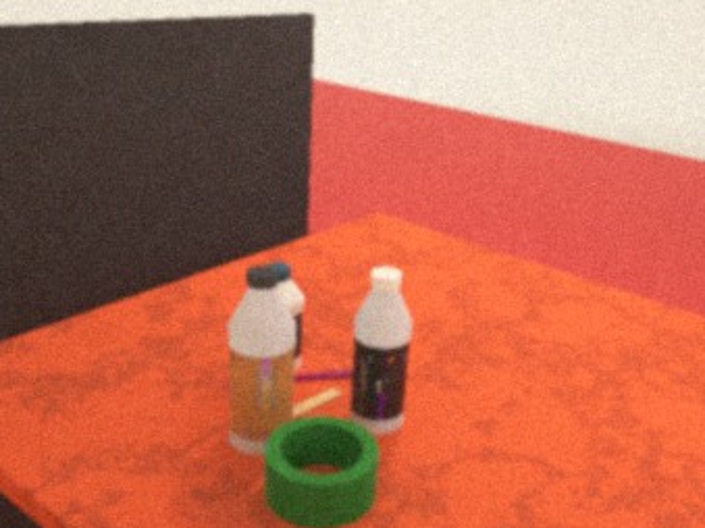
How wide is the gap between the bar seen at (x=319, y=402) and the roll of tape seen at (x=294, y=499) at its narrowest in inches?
3

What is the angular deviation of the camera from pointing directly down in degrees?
67

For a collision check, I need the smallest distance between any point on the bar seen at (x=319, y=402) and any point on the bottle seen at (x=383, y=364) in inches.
1

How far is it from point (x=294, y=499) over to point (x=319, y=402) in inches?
8

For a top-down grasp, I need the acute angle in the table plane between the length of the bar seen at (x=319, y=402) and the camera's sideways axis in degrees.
44

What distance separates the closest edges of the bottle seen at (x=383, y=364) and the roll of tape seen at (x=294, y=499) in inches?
2

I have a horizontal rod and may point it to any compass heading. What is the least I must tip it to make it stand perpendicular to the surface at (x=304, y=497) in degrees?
0

